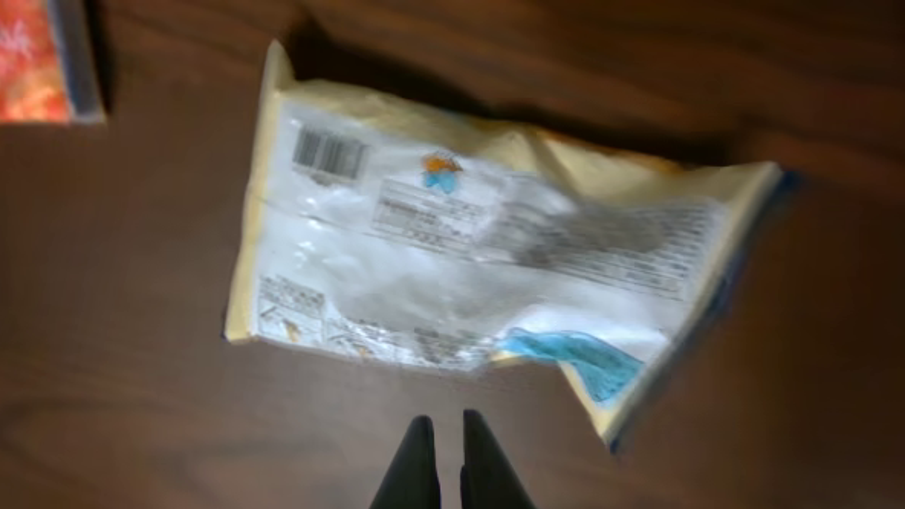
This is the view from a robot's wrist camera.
How far should you strafe to line up with the barcode seen at (327,153)?
4 centimeters to the left
Quick check: fingertips to the barcode seen at (327,153), along the approach axis, how far?
12 centimeters
What up/down adjustment of the end effector, in its own frame, centers it on the barcode seen at (327,153)?
3 centimeters up
